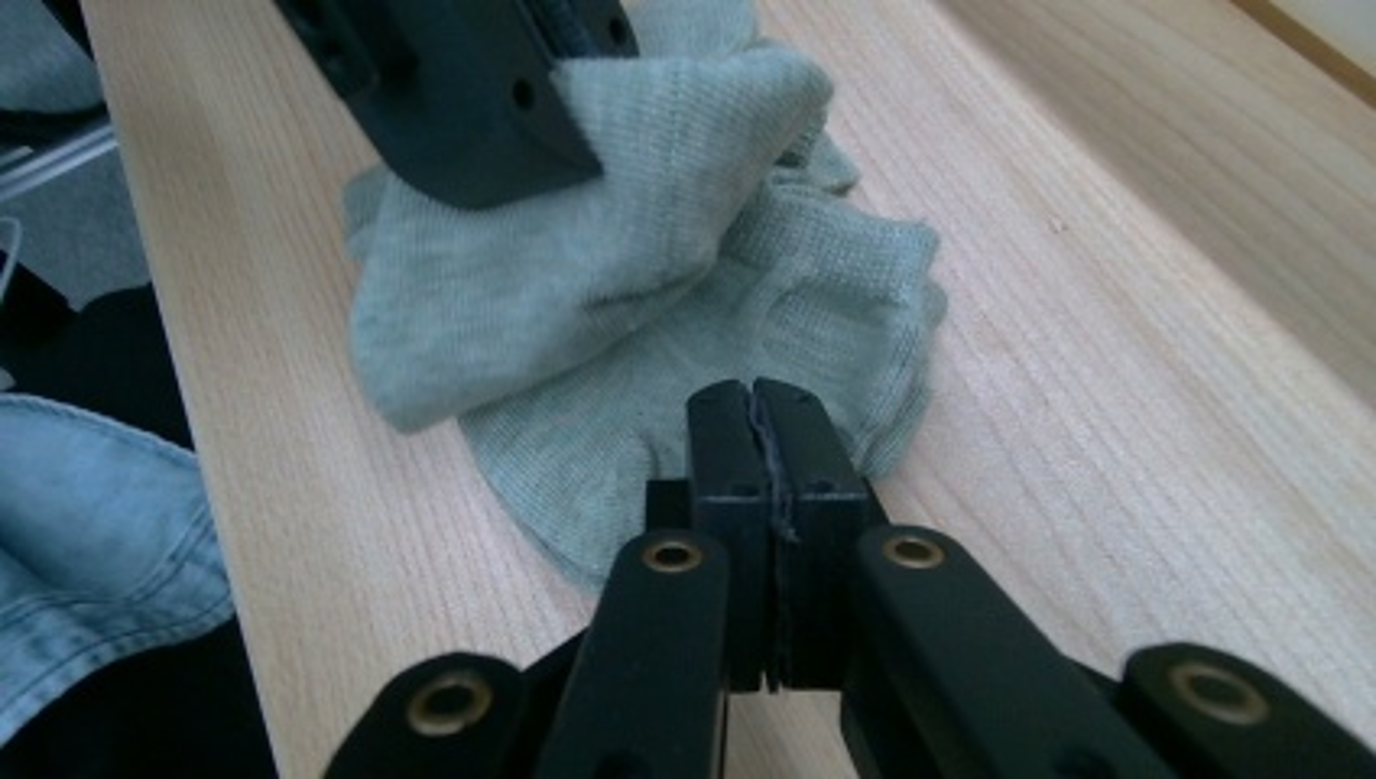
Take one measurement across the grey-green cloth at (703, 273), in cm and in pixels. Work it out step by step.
Physical span ≈ 8.3 cm
Edges: (462, 424), (855, 178)
Span in the image = √((855 - 462)² + (424 - 178)²) = 464 px
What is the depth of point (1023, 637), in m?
0.051
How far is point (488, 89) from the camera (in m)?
0.065
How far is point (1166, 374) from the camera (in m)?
0.113
